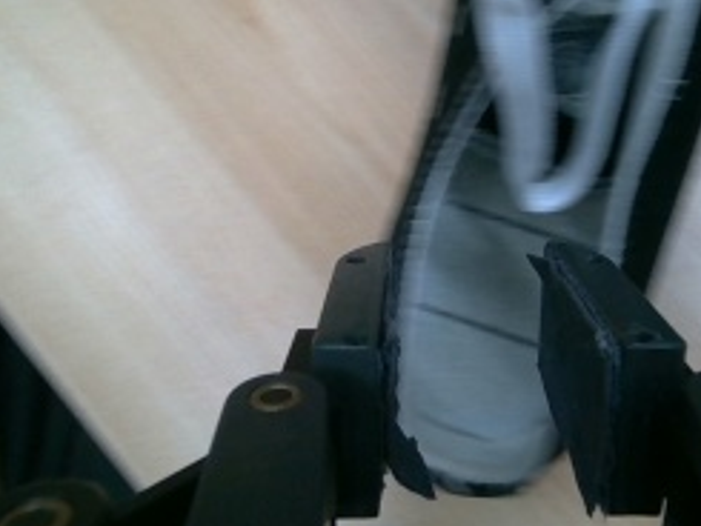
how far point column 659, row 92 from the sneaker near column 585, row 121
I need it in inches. Between point column 659, row 92 and the sneaker near column 585, row 121, the distance is 0.8 inches.
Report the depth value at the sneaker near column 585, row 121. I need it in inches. Looking through the camera, the sneaker near column 585, row 121 is about 5.4 inches away.
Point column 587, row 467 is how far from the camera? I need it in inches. Measured from the camera, point column 587, row 467 is 3.1 inches away.
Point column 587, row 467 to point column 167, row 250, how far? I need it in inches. The 3D distance between point column 587, row 467 and point column 167, row 250 comes to 5.9 inches.
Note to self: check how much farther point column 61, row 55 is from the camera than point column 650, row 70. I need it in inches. The distance from the camera to point column 61, row 55 minus the distance to point column 650, row 70 comes out to 2.9 inches.
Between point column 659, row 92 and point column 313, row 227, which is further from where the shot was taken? Between point column 313, row 227 and point column 659, row 92, the object deeper in the scene is point column 313, row 227.
